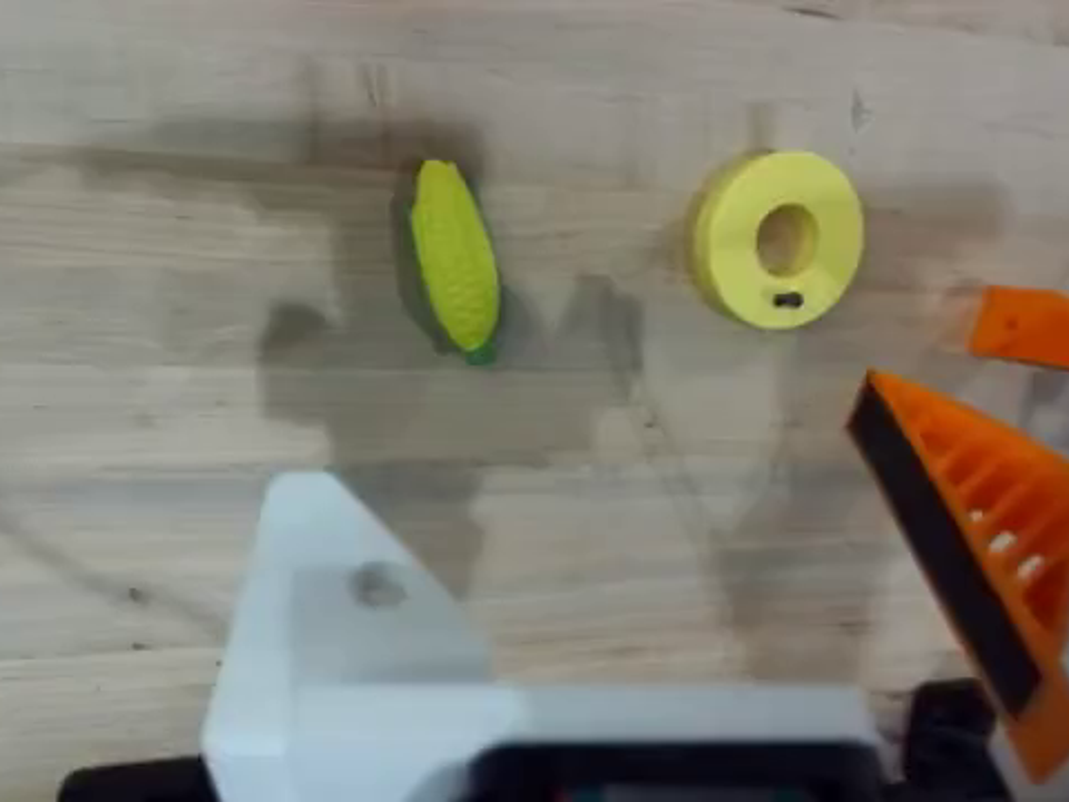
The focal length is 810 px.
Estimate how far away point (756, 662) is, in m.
0.455
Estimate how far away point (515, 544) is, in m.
0.413
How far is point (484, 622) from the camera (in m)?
0.413
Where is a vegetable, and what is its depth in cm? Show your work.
Position in the image: (455, 255)
Edges: (432, 162), (482, 363)
Apparent size = √((482 − 432)² + (363 − 162)²) = 207 px
Real size ≈ 9.2 cm
Depth = focal length × real size / apparent size = 810 × 9.2 / 207 = 36.0 cm
